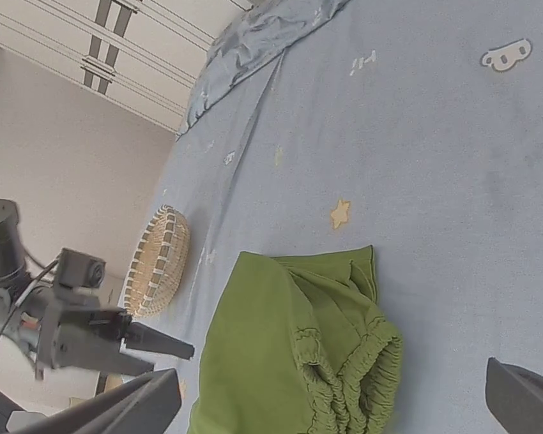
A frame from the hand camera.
Please compare the point at <301, 239> and the point at <94, 126> and say which is nearer to the camera.
a) the point at <301, 239>
b) the point at <94, 126>

a

Guess how far the point at <25, 136> is from the lens.
a) 2519 millimetres
b) 1716 millimetres
c) 1169 millimetres

a

Is it the case that the point at <348, 23> is closer to the camera than the point at <412, 209>?
a) Yes
b) No

b

Less than 2000 millimetres between the lens and the point at <230, 148>?
a) Yes
b) No

a

Work out how far the point at <172, 256> is from the camera's viewpoint.
a) 297 millimetres
b) 653 millimetres
c) 135 millimetres

b

Say how far the point at <348, 23> is from the point at <412, 209>.
a) 690 millimetres
b) 426 millimetres
c) 1116 millimetres

b

